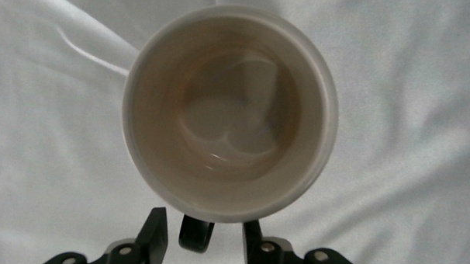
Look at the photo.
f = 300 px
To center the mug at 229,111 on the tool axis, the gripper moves two centimetres right and five centimetres up.
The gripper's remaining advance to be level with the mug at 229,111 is five centimetres.
